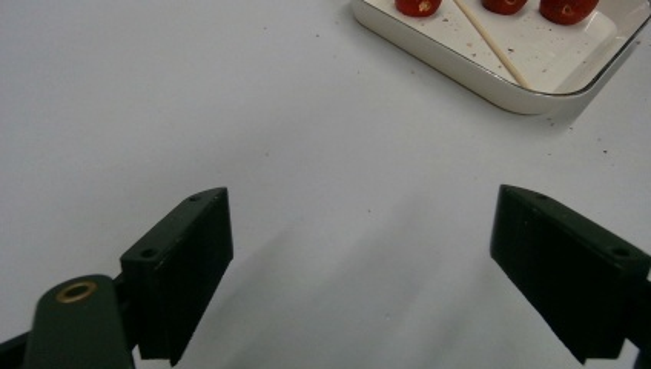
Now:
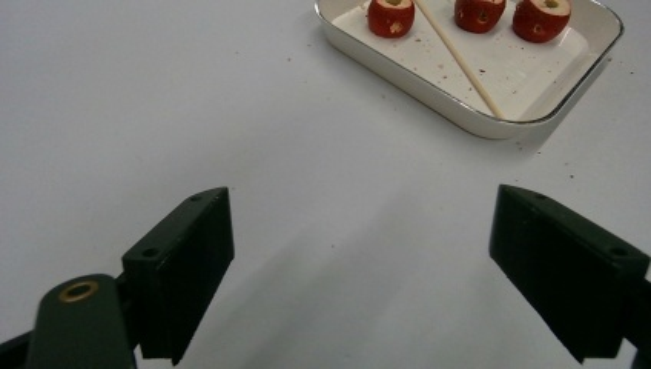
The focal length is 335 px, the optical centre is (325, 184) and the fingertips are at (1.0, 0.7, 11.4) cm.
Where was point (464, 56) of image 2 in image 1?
[492, 35]
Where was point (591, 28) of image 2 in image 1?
[620, 12]
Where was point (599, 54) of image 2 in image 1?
[628, 37]
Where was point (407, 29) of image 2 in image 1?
[435, 9]
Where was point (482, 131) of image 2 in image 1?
[514, 106]
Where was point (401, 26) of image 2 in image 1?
[429, 5]
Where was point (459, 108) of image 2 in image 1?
[492, 82]
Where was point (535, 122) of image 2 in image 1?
[569, 95]
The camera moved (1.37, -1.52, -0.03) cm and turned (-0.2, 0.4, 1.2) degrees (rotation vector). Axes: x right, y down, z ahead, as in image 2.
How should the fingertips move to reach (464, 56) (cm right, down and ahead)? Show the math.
In image 1: (492, 35)
Lens distortion: small
Without the rotation = (492, 35) rotated by (0.2, -0.4, -1.2) degrees = (486, 31)
Disparity in y = 31 - 56 = -25 px
Pixels from centre = 31 - 184 = -153 px
Depth = (focal length * move down - pixels from centre * move ahead) / disparity = (335 * (-1.52) - (-153) * (-0.03)) / (-25) = (-509.2 - 4.59) / (-25) = -513.79 / (-25) = 20.6 cm
Right of the camera = (x - centre x) * depth / focal length = (464 - 325) * 20.6 / 335 = 8.5 cm
Down from the camera = (y - centre y) * depth / focal length = (56 - 184) * 20.6 / 335 = -7.9 cm
Offset = (right, down, depth) - fingertips = (8.5, -7.9, 20.6) - (1.0, 0.7, 11.4) = (7.5, -8.6, 9.2) cm
Between the fingers? no
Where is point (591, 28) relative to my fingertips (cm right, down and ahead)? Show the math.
In image 1: (620, 12)
Lens distortion: small
Without the rotation = (620, 12) rotated by (0.2, -0.4, -1.2) degrees = (613, 5)
Disparity in y = 5 - 28 = -23 px
Pixels from centre = 5 - 184 = -179 px
Depth = (focal length * move down - pixels from centre * move ahead) / disparity = (335 * (-1.52) - (-179) * (-0.03)) / (-23) = (-509.2 - 5.37) / (-23) = -514.57 / (-23) = 22.4 cm
Right of the camera ~ 18.0 cm
Down from the camera ~ -10.5 cm
Offset = (right, down, depth) - fingertips = (18.0, -10.5, 22.4) - (1.0, 0.7, 11.4) = (17.0, -11.2, 11.0) cm
Between the fingers? no
